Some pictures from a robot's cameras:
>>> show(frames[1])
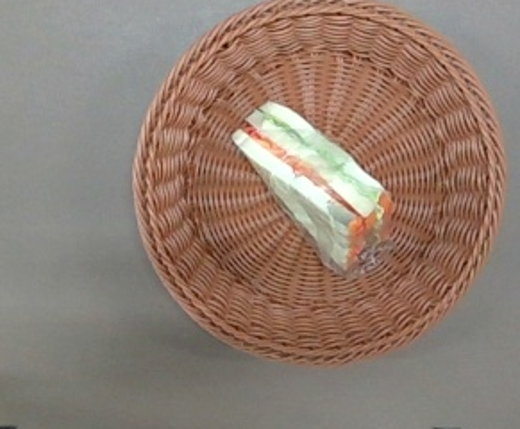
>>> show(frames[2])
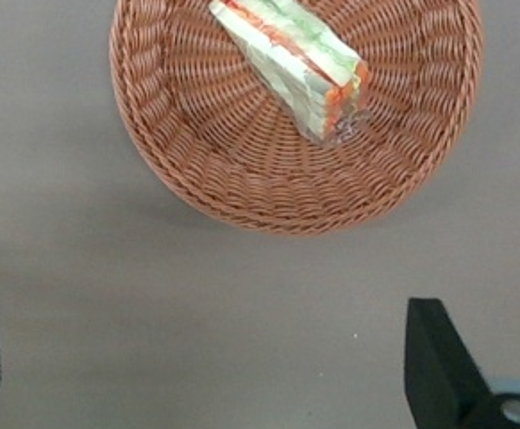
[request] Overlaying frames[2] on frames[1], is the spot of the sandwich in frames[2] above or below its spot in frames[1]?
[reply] Above.
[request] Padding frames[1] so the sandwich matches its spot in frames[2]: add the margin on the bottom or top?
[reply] Bottom.
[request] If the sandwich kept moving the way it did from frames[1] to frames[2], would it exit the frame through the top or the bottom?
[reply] The top.
